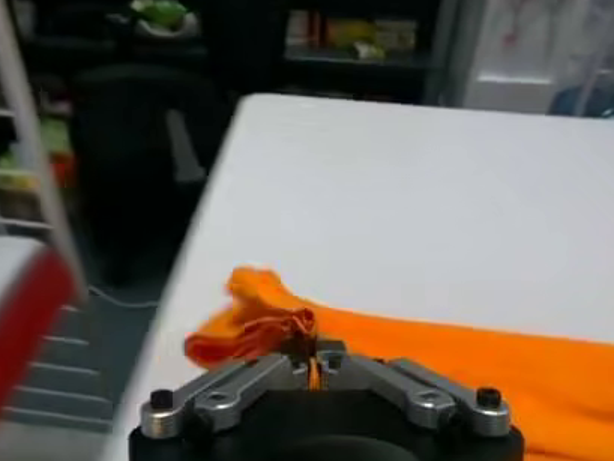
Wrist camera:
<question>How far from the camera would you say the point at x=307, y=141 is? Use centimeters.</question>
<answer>52.6cm</answer>
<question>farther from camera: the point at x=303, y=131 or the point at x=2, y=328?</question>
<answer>The point at x=303, y=131</answer>
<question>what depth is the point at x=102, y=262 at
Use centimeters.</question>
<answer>133.7cm</answer>
